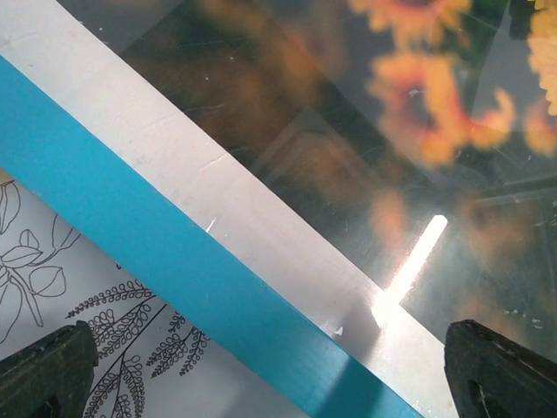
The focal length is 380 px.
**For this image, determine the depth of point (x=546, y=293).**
The camera is 143 mm from point (x=546, y=293).

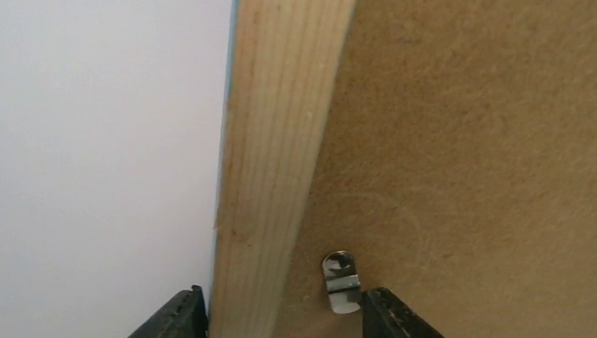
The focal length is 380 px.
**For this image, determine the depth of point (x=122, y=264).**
The camera is 427 mm from point (x=122, y=264).

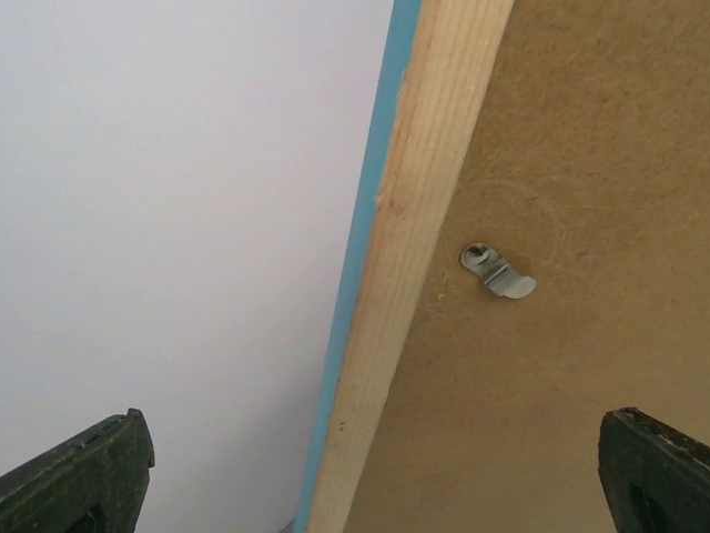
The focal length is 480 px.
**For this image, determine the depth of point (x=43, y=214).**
The camera is 390 mm from point (x=43, y=214).

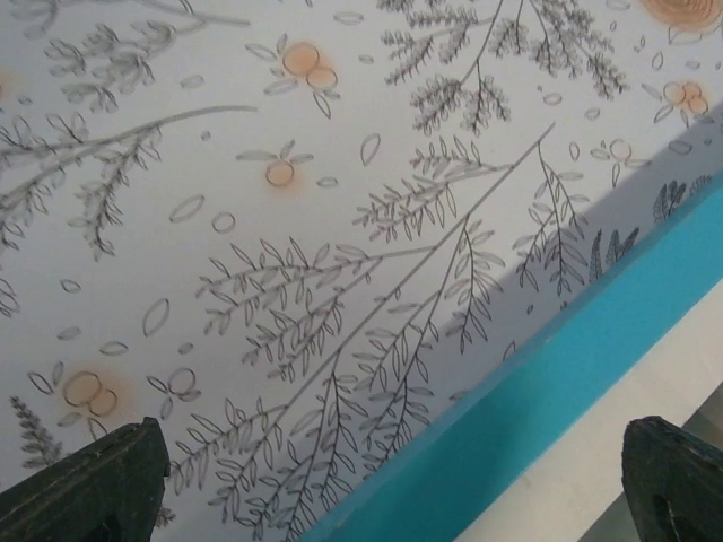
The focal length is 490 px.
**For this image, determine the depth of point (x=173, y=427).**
The camera is 126 mm from point (x=173, y=427).

